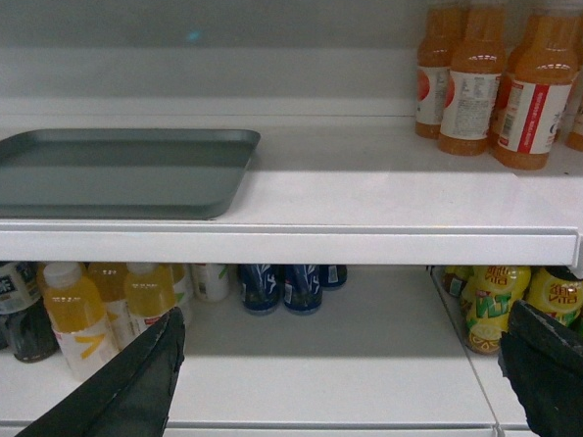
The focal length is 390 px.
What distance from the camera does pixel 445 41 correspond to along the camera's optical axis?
20.86 inches

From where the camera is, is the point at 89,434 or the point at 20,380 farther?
the point at 20,380

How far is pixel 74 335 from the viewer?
521 mm

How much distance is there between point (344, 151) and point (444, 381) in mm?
366

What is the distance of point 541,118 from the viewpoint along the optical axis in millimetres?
461

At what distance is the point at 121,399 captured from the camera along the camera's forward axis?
0.229 feet

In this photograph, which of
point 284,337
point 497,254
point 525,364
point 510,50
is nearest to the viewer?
point 525,364

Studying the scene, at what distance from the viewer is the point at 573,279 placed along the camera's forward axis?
19.34 inches

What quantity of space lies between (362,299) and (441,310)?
0.468ft

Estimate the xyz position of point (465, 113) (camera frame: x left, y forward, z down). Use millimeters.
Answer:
(-225, 498, -137)

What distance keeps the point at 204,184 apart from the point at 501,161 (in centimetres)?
38.1

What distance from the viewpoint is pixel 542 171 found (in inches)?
19.09

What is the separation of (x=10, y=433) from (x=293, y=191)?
1.627ft

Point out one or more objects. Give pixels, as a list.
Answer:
- silver tray (115, 172)
- shelf (398, 195)

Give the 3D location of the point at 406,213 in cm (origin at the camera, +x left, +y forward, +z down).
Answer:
(-11.4, 38.6, -0.6)

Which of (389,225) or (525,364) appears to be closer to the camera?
(525,364)

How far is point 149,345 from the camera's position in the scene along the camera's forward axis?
3.24 inches

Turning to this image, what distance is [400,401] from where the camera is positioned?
532 mm
